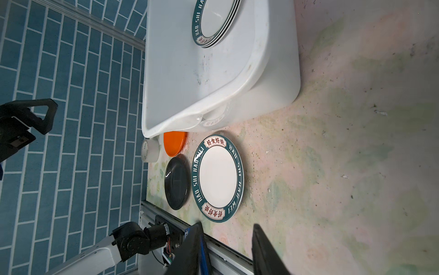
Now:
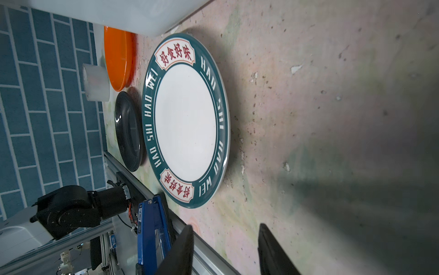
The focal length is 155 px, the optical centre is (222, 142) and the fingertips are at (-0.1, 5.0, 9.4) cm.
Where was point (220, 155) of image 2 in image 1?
[239, 188]
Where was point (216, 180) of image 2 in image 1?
[237, 203]
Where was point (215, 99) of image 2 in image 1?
[236, 162]
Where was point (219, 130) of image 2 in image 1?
[238, 176]
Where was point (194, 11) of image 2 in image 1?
[225, 125]
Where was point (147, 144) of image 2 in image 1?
[192, 188]
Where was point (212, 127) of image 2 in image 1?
[235, 175]
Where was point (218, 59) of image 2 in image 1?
[236, 145]
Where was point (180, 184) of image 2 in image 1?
[215, 210]
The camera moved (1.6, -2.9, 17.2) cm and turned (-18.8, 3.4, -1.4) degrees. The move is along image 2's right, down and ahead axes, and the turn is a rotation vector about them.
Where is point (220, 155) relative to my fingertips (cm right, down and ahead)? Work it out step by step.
Same point in image 1: (239, 188)
Lens distortion: small, but non-square pixels can throw off triangulation
Depth ≈ 13.4 cm
Right of the camera = (x - centre x) × depth / focal length = (220 - 222) × 13.4 / 155 = -0.2 cm
Down from the camera = (y - centre y) × depth / focal length = (155 - 142) × 13.4 / 155 = 1.1 cm
Offset = (right, down, depth) - fingertips = (-0.2, 1.1, 13.4) - (-0.1, 5.0, 9.4) = (-0.1, -3.9, 4.0) cm
If I closed now, would that point be between the fingertips? no
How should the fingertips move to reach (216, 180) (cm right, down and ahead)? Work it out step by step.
Same point in image 1: (237, 203)
Lens distortion: small, but non-square pixels can throw off triangulation
Depth ≈ 14.0 cm
Right of the camera ≈ -0.5 cm
Down from the camera ≈ 3.2 cm
Offset = (right, down, depth) - fingertips = (-0.5, 3.2, 14.0) - (-0.1, 5.0, 9.4) = (-0.4, -1.8, 4.6) cm
If I closed now, would that point be between the fingertips? no
